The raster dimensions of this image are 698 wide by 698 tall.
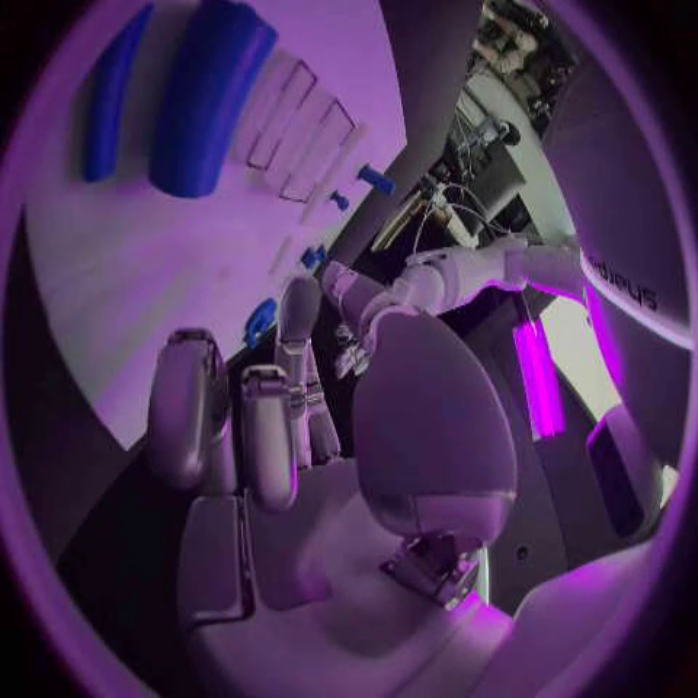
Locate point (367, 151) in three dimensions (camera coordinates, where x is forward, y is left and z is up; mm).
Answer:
(179, -26, 181)

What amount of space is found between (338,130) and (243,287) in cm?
15.4

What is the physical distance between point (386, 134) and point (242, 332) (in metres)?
0.295

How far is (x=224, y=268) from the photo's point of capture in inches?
5.57

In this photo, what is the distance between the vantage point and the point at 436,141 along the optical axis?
1.143 feet

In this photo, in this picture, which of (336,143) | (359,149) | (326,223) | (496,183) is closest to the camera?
(336,143)

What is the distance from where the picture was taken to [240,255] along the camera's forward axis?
0.492 feet

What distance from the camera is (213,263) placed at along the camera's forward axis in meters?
0.125

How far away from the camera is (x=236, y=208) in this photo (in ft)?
0.360

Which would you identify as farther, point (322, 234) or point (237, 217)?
point (322, 234)

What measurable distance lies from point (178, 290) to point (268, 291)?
15.9 cm

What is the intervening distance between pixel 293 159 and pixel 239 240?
6.8 centimetres

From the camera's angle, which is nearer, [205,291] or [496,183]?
[205,291]

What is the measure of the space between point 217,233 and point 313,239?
0.532 ft

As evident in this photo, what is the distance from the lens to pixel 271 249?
0.620ft

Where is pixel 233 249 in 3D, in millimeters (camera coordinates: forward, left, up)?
(136, 91, 66)

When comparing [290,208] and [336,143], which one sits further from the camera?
[290,208]

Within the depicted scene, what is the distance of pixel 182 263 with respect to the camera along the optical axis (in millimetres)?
97

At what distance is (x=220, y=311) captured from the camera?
17.8cm

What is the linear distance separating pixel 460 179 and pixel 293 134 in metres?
0.781

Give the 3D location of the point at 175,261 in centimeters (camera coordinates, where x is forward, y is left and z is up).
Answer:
(9.0, 10.6, 4.4)

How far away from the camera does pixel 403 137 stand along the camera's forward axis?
8.48 inches

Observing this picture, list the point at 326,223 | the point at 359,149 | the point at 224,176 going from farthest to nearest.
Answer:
1. the point at 326,223
2. the point at 359,149
3. the point at 224,176
